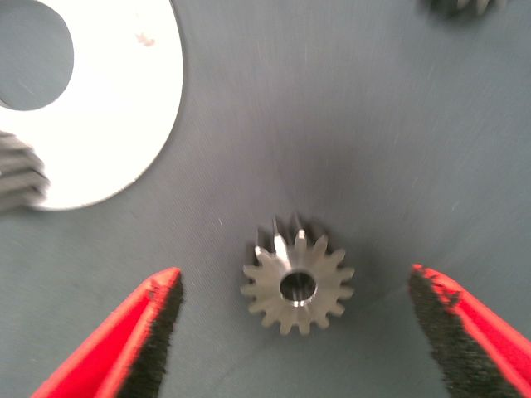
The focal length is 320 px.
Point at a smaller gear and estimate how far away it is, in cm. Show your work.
Pixel: (297, 286)
Edges: (257, 258), (344, 310)
Size in the image = sqrt((344 - 257)^2 + (310 - 258)^2) = 101 px
Physical size ≈ 5.1 cm
Distance from the camera = focal length * physical size / size in the image = 320 * 5.1 / 101 = 16.2 cm
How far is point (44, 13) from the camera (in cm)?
14.0
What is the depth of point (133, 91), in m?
0.14
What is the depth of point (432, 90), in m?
0.15
